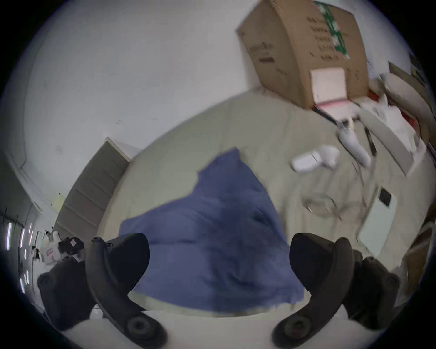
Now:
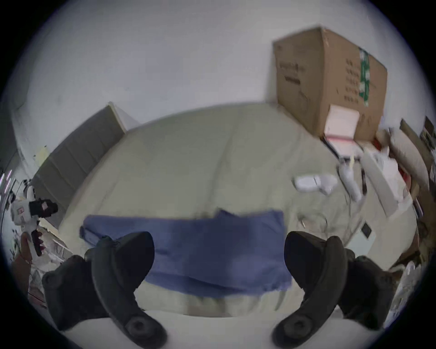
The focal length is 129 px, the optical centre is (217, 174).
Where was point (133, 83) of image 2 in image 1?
[122, 114]
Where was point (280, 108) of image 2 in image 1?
[266, 92]
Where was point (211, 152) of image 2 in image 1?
[205, 158]
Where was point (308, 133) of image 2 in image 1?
[299, 107]
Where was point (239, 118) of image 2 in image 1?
[227, 115]
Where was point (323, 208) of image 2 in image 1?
[329, 185]
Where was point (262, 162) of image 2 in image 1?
[256, 153]
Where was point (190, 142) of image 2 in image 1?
[185, 154]
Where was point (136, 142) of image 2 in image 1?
[141, 167]
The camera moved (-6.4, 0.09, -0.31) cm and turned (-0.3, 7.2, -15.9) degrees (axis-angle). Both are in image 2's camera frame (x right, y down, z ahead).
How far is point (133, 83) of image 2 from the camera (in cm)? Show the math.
Same point in image 1: (122, 114)
Lens distortion: too large to triangulate
Estimated depth ≈ 78.1 cm
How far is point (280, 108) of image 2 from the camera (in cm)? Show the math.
Same point in image 1: (266, 92)
Lens distortion: too large to triangulate
Estimated depth ≈ 73.8 cm
